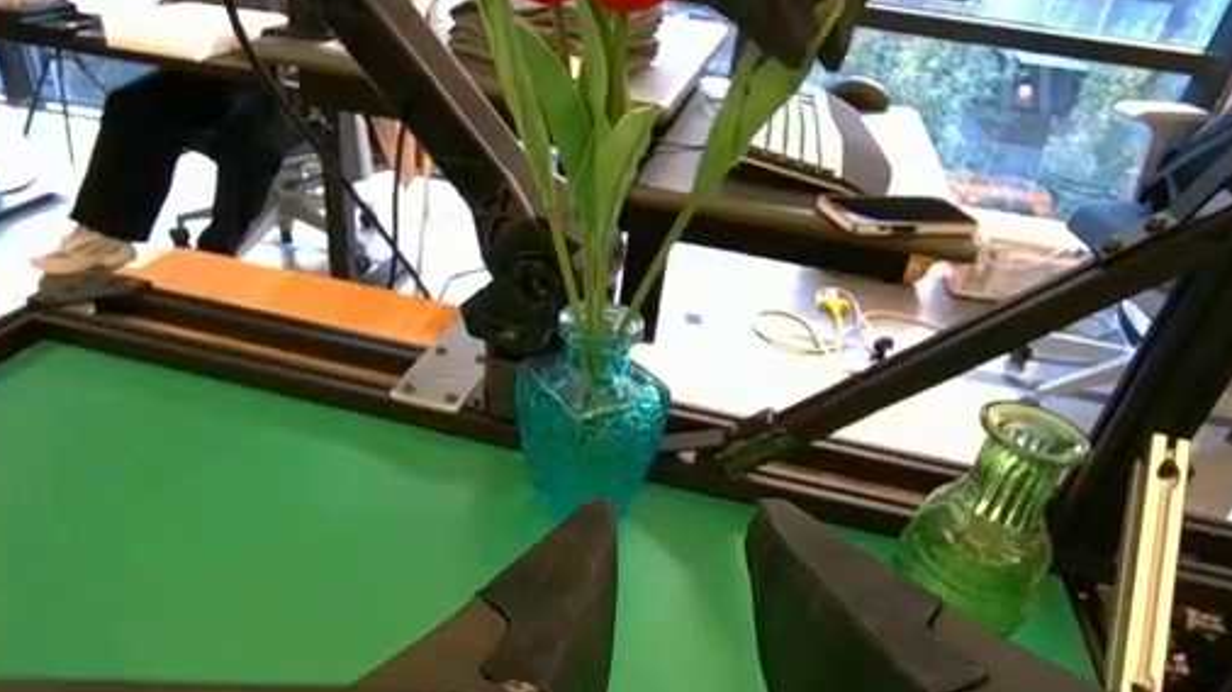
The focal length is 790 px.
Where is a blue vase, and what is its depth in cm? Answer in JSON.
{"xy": [592, 422], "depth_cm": 43.3}
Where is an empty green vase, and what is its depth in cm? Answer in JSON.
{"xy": [994, 508], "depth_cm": 39.0}
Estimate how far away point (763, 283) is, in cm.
289.8
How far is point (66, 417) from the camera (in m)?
0.513
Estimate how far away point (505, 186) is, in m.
0.450
